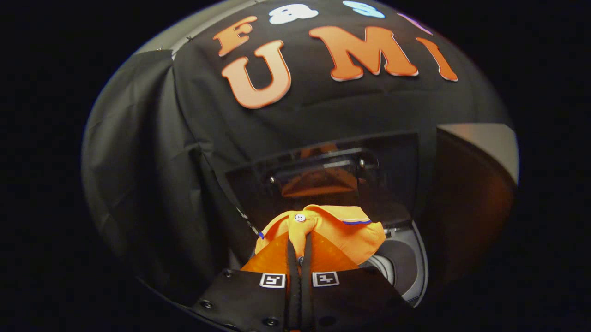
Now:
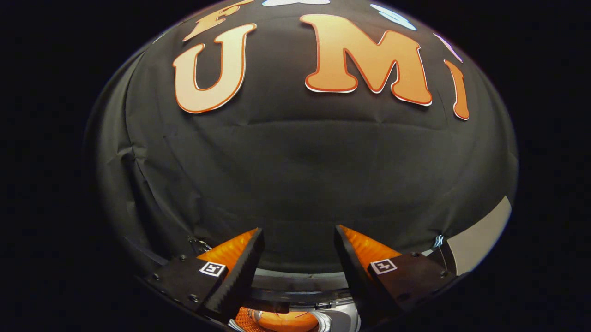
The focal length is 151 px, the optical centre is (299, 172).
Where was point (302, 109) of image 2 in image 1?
[334, 93]
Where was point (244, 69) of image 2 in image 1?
[289, 73]
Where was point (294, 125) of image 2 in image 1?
[332, 103]
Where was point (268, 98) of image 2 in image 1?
[311, 90]
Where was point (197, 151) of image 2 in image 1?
[264, 133]
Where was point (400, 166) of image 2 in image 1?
[410, 120]
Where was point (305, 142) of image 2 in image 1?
[342, 113]
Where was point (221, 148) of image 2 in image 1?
[285, 127]
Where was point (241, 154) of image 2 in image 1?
[300, 129]
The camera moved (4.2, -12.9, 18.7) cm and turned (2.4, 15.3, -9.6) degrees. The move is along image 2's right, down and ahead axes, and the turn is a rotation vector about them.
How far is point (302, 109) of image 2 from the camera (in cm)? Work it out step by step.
In image 1: (334, 93)
Lens distortion: too large to triangulate
Depth ≈ 32.2 cm
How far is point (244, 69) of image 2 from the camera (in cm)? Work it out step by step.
In image 1: (289, 73)
Lens distortion: too large to triangulate
Depth ≈ 26.8 cm
